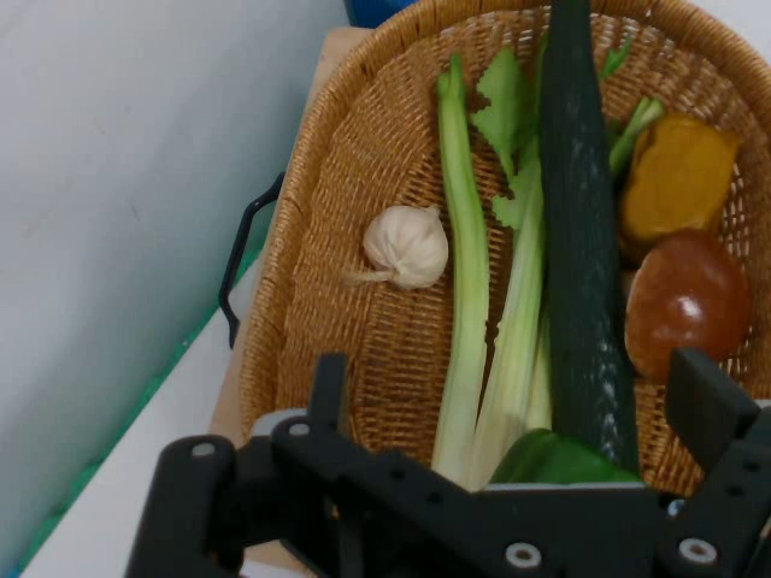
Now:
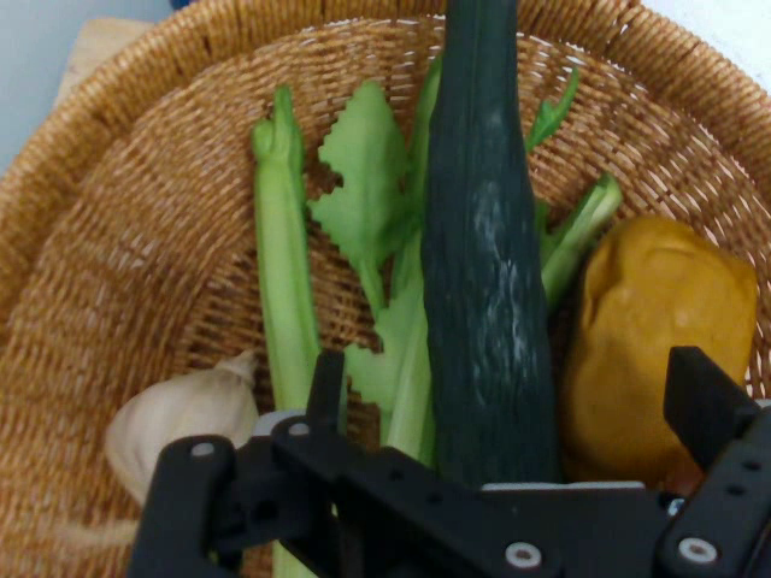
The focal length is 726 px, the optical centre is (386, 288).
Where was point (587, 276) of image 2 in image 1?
[636, 146]
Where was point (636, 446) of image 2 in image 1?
[661, 226]
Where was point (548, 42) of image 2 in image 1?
[613, 18]
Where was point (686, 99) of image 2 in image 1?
[693, 44]
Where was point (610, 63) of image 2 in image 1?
[650, 27]
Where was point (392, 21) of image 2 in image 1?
[519, 11]
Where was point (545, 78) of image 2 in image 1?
[612, 41]
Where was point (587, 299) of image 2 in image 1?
[635, 155]
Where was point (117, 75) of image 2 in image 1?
[373, 43]
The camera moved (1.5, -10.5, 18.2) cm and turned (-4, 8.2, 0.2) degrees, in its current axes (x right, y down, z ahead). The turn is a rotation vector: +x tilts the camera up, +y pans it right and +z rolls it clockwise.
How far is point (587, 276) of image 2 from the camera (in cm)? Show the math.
Same point in image 1: (636, 146)
Lens distortion: small
With the camera's turn undone = (636, 146) rotated by (4, -8.2, -0.2) degrees = (527, 98)
Disparity in y = 98 - 276 = -178 px
Pixels from centre = 98 - 288 = -190 px
Depth = (focal length × move down - pixels from centre × move ahead) / disparity = (726 × (-10.5) - (-190) × 18.2) / (-178) = (-7623 - (-3458)) / (-178) = -4165 / (-178) = 23.4 cm
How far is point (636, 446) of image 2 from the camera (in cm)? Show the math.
Same point in image 1: (661, 226)
Lens distortion: small
With the camera's turn undone = (661, 226) rotated by (4, -8.2, -0.2) degrees = (549, 177)
Disparity in y = 177 - 446 = -269 px
Pixels from centre = 177 - 288 = -111 px
Depth = (focal length × move down - pixels from centre × move ahead) / disparity = (726 × (-10.5) - (-111) × 18.2) / (-269) = (-7623 - (-2020.2)) / (-269) = -5602.8 / (-269) = 20.8 cm
